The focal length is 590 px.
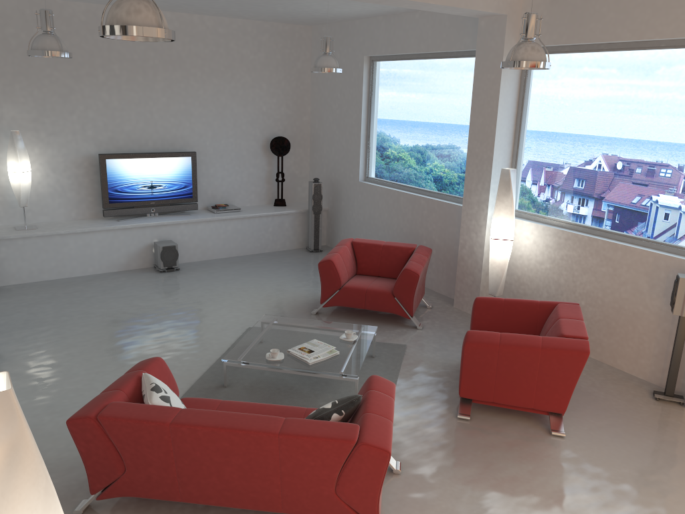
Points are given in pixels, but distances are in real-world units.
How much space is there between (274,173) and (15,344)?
5.05m

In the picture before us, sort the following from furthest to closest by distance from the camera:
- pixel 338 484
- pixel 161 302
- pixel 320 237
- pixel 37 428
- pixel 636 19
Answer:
pixel 320 237 > pixel 161 302 > pixel 636 19 > pixel 37 428 > pixel 338 484

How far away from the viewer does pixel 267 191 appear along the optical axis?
9.84m

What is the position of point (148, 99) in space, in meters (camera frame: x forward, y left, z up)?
(8.45, 2.77, 2.24)

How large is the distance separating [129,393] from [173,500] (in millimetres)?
682

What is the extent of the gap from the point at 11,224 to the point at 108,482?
5.67m

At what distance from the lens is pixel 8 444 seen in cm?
139

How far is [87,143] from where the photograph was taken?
815 centimetres

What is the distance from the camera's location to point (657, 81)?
17.1ft

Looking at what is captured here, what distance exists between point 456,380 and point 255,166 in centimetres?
553

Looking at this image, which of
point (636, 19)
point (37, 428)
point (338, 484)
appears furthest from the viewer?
point (636, 19)

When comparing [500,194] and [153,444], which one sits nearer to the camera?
[153,444]

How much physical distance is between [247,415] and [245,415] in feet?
0.04

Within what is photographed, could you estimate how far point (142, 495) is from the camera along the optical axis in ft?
11.3

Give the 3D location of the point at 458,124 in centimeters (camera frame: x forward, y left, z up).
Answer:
(728, -142, 163)

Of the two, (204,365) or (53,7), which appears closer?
(204,365)

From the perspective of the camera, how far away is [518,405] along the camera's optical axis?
466 cm

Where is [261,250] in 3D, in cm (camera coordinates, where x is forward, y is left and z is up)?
(936, 128, 10)

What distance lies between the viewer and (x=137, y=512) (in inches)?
140

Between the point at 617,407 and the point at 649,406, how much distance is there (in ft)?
0.98

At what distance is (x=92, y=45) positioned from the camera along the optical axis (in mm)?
7902

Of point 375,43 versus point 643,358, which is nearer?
point 643,358

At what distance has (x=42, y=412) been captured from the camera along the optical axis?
182 inches
